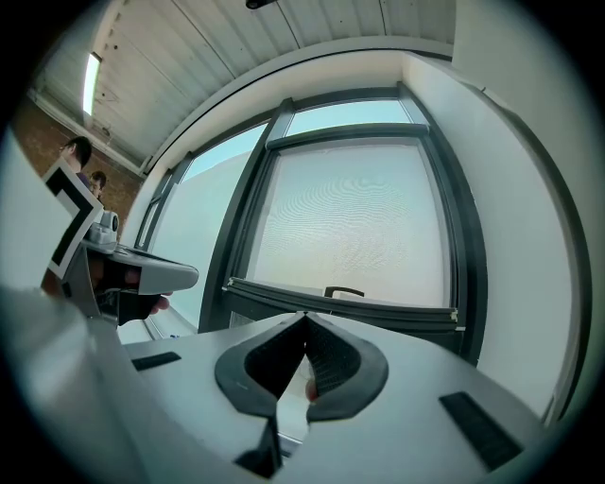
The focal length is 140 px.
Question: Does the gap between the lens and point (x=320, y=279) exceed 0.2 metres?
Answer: Yes

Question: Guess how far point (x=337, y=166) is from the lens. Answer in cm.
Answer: The camera is 62.8 centimetres from point (x=337, y=166).

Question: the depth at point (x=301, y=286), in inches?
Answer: I'd estimate 20.1 inches.

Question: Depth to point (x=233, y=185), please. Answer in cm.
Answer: Roughly 83.9 centimetres.

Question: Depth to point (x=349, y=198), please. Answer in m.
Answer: Point (x=349, y=198) sits about 0.558 metres away.

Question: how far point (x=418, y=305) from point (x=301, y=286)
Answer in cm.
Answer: The distance is about 40.4 centimetres.

